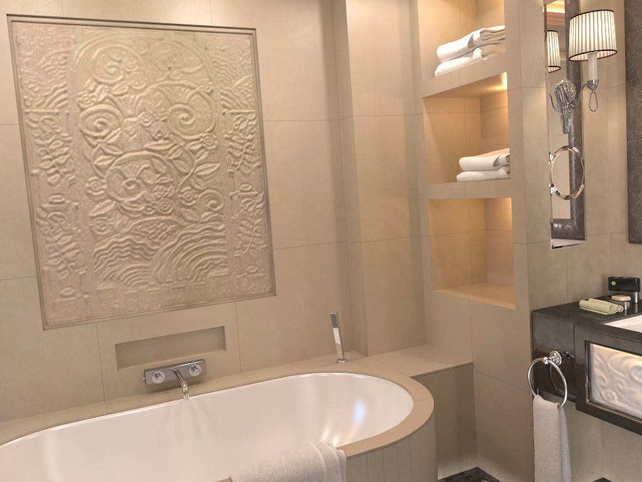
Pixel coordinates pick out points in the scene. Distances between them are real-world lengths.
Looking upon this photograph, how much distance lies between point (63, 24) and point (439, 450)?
8.42 ft

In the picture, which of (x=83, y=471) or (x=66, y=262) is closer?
(x=83, y=471)

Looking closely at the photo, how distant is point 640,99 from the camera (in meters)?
2.28

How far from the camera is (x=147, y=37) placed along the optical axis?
2531 mm

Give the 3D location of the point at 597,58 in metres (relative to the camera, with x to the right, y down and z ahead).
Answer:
(1.13, -0.75, 2.28)

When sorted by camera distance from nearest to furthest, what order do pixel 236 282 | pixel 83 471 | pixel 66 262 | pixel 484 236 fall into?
1. pixel 83 471
2. pixel 66 262
3. pixel 236 282
4. pixel 484 236

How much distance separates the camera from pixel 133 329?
255cm

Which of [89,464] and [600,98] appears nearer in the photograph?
[89,464]

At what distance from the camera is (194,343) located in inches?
107

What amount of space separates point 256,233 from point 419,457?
1.32 m

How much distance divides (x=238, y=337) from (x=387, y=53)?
1627mm

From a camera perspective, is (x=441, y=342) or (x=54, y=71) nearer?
(x=54, y=71)

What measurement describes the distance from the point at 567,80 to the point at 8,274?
2483 millimetres

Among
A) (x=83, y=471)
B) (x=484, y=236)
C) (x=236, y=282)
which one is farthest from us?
(x=484, y=236)

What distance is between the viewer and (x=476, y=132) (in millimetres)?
3023

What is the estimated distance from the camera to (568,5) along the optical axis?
91.7 inches

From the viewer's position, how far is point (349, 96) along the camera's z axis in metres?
2.80

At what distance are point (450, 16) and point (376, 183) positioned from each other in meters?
0.96

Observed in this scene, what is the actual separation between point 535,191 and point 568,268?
15.3 inches

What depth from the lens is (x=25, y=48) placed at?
2334 mm

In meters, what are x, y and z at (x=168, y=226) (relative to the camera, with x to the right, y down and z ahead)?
(-0.72, -0.07, 2.62)

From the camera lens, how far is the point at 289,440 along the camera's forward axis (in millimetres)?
2624

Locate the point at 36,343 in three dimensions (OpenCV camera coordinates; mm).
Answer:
(-1223, 440, 2386)
